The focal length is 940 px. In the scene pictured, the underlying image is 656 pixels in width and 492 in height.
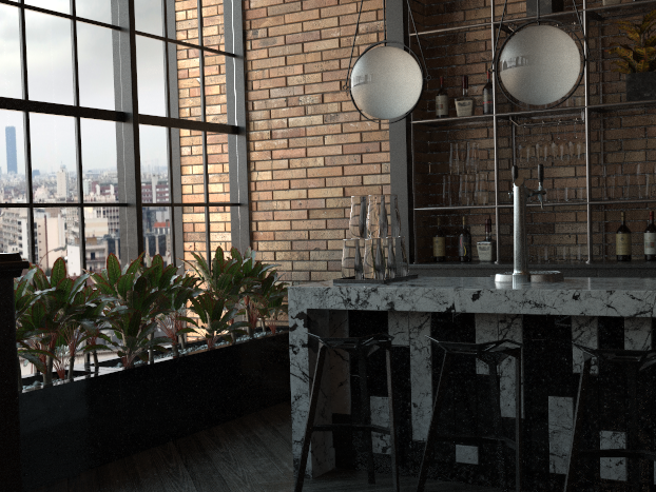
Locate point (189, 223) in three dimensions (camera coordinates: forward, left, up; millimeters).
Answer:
(6261, 933, 149)

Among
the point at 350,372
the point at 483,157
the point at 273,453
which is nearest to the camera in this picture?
the point at 350,372

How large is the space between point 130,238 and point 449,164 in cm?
212

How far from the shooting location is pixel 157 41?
599cm

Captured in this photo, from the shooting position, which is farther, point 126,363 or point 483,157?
point 483,157

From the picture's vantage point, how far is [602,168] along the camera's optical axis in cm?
566

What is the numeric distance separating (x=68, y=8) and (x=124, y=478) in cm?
267

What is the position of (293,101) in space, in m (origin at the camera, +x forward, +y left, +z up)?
(6.55, 0.24, 1.01)

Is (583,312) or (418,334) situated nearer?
(583,312)

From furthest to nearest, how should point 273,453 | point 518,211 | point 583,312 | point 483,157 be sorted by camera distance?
point 483,157 → point 273,453 → point 518,211 → point 583,312

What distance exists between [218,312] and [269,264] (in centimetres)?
80

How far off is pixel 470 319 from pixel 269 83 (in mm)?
3083

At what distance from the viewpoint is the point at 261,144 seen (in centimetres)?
669

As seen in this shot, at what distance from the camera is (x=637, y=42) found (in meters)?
5.54

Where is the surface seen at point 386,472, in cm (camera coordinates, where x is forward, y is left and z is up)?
(440, -27, -107)

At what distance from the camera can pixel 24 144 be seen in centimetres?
500

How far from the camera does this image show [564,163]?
239 inches

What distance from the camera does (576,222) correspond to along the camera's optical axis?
19.9ft

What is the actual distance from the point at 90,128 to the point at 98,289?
119 centimetres

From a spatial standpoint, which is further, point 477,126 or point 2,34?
point 477,126

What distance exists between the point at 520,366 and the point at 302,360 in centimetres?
110

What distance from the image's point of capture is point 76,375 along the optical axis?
483 centimetres

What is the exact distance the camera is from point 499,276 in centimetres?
425
